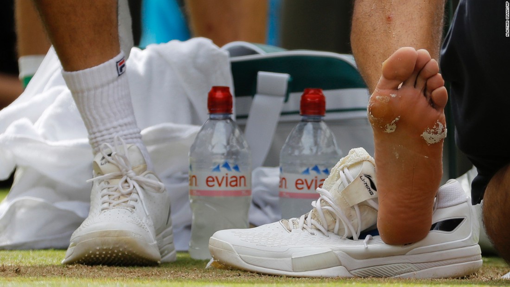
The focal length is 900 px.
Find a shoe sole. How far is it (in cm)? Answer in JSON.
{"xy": [370, 268], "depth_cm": 96.7}
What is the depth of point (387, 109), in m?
0.88
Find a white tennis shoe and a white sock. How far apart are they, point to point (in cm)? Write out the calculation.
White tennis shoe: pixel (350, 246), depth ≈ 97.0 cm
White sock: pixel (106, 104), depth ≈ 115.8 cm
Offset in the image plane ≈ 33.7 cm
Depth offset = 115.8 − 97.0 = 18.8 cm
Distance = √(offset in the image plane² + depth offset²) = √(33.7² + 18.8²) = 38.6 cm
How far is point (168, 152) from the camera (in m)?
1.39
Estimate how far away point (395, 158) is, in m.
0.90
